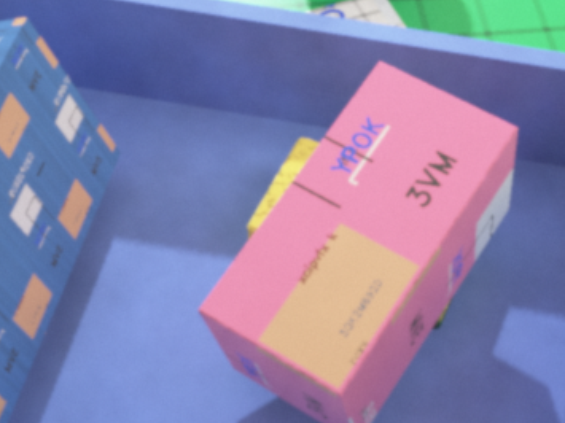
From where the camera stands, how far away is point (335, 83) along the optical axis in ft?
1.862

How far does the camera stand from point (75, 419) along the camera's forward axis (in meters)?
0.483

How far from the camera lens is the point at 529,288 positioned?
0.525m

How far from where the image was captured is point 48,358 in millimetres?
503

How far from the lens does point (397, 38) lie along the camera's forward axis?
537mm

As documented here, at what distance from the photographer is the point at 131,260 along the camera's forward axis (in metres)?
0.540

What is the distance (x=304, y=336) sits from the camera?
0.404m

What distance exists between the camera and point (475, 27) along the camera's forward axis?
2.143ft
